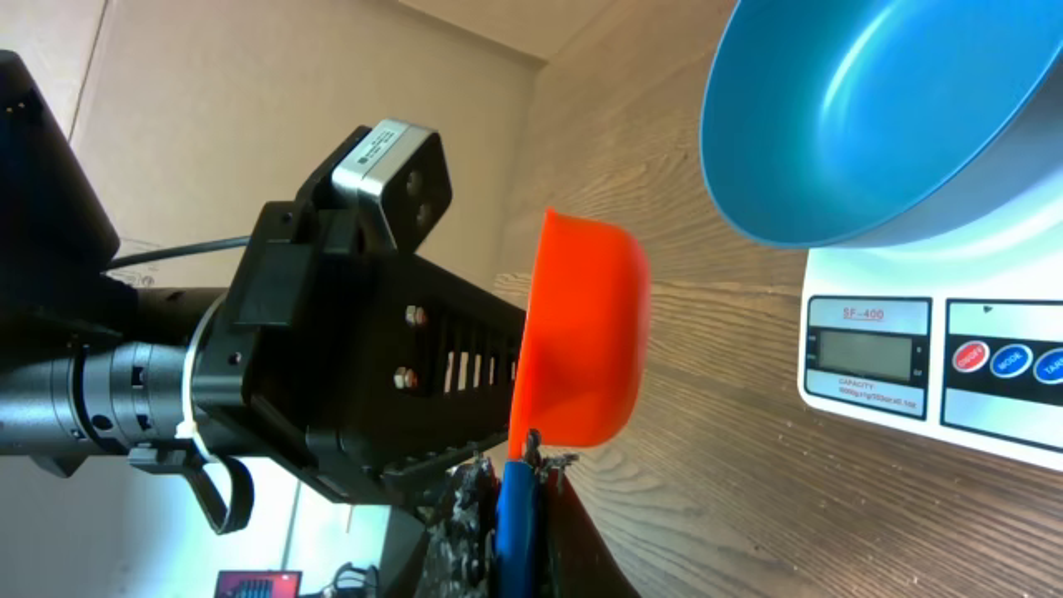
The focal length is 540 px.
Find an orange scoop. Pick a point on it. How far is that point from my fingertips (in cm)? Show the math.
Where the fingertips would meet: at (525, 494), depth ≈ 9.5 cm
Orange scoop: at (588, 304), depth ≈ 12.1 cm
Forward = object depth - fingertip depth = 12.1 - 9.5 = 2.6 cm
Right of the fingertips ≈ 1.4 cm
Down from the fingertips ≈ -3.3 cm
Total distance = √(forward² + right² + down²) = √(2.6² + 1.4² + (-3.3)²) = 4.4 cm
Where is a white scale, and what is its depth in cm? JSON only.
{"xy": [932, 357], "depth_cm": 24.1}
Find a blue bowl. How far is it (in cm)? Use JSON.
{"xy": [866, 92], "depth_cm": 27.4}
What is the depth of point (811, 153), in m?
0.290
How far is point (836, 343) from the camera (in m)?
0.287
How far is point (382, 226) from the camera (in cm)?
19.9
